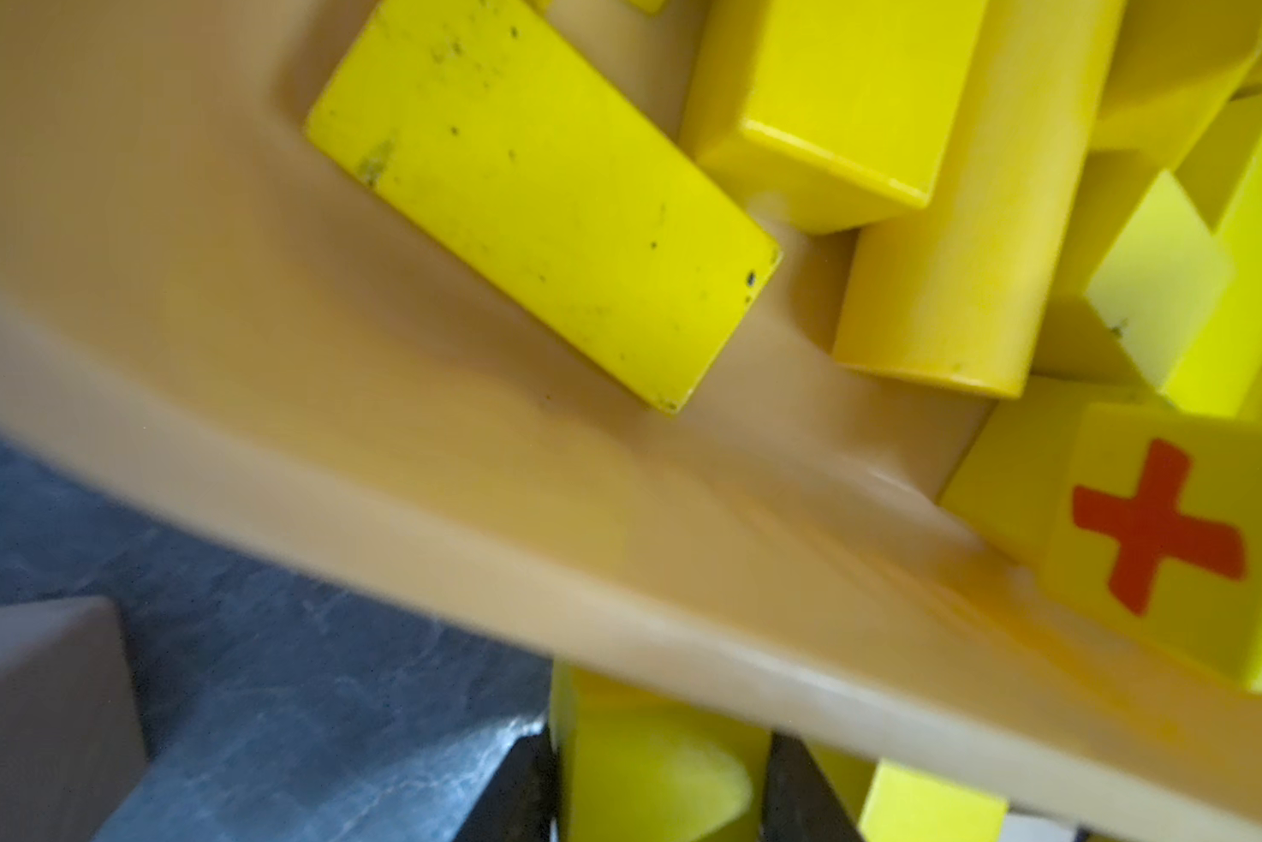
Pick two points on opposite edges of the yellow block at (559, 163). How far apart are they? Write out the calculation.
Real size ≈ 2.9 cm
Endpoints: (476, 270), (615, 91)
Apparent size = √((615 − 476)² + (270 − 91)²) = 227 px
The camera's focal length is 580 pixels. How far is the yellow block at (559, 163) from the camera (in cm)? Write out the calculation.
Depth = focal length × real size / apparent size = 580 × 2.9 / 227 = 7.4 cm
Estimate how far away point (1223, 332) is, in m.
0.110
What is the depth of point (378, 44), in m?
0.071
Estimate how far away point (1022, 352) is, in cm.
8.6
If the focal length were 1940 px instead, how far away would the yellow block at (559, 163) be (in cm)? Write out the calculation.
Depth = focal length × real size / apparent size = 1940 × 2.9 / 227 = 24.8 cm
